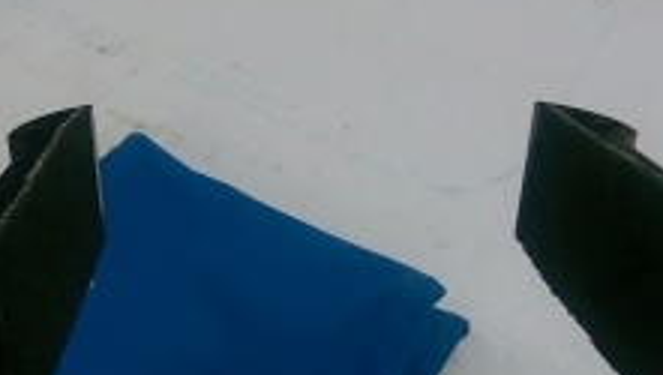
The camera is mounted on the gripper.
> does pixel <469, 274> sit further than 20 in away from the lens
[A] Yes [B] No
[B]
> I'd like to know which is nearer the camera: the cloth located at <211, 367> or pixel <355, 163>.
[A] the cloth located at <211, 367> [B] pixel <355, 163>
[A]
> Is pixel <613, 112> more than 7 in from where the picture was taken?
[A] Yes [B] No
[A]
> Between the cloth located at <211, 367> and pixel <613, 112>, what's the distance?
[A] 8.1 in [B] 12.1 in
[A]
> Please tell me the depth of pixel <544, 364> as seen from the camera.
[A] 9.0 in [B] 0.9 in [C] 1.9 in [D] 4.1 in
[A]
